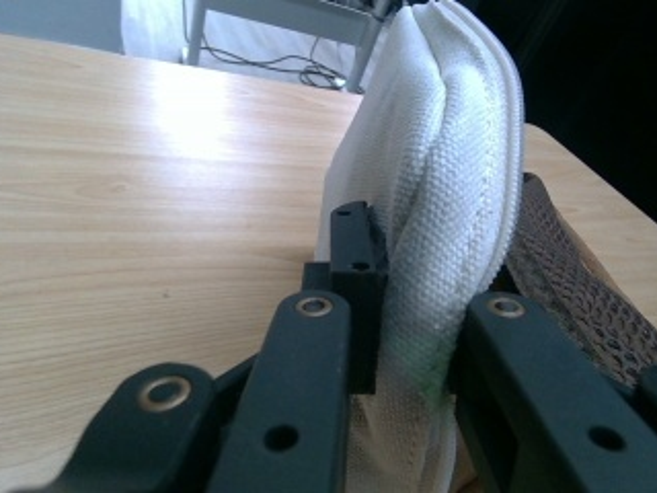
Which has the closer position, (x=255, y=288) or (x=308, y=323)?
(x=308, y=323)

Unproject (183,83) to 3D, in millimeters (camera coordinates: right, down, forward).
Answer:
(-135, -152, 424)

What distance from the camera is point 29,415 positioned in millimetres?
180

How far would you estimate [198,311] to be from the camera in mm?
240

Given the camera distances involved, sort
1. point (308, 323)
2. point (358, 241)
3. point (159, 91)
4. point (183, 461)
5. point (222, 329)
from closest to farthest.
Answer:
point (183, 461)
point (308, 323)
point (358, 241)
point (222, 329)
point (159, 91)

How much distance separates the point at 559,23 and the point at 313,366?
64.58 inches

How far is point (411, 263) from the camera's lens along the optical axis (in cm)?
8.5

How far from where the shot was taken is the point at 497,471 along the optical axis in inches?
2.64

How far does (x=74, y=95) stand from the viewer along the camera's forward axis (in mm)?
352

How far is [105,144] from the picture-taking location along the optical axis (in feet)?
1.05

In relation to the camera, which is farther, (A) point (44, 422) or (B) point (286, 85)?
(B) point (286, 85)

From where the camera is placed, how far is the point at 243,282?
26.4cm

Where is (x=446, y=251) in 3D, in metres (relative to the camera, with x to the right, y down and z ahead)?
(0.022, 0.001, 0.084)

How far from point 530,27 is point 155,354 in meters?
1.60

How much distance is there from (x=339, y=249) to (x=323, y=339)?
2.7 cm

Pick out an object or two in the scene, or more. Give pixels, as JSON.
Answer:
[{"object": "brown shell", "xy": [577, 298]}]

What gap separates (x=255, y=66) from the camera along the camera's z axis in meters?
2.34
